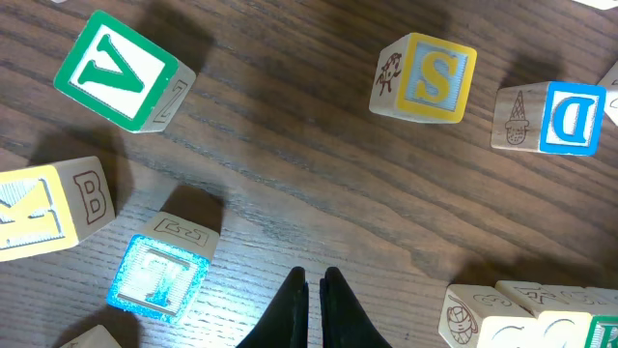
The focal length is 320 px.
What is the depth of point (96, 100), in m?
0.104
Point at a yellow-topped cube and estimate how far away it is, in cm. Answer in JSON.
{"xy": [426, 64], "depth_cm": 12.1}
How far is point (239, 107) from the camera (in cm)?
14.1
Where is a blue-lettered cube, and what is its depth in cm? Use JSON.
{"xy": [547, 114], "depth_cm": 13.3}
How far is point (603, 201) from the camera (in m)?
0.181
